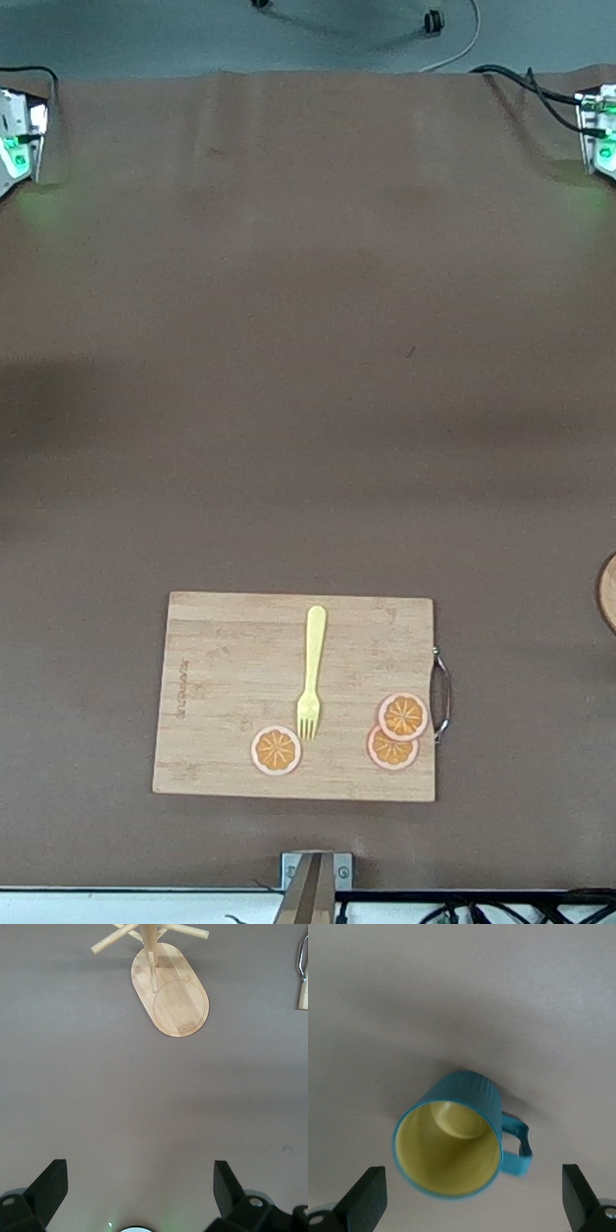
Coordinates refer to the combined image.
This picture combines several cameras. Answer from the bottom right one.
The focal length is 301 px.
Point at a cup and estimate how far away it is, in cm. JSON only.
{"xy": [449, 1142], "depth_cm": 29.7}
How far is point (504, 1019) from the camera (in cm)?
28.2
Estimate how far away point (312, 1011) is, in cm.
29.0
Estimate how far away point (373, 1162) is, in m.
0.322
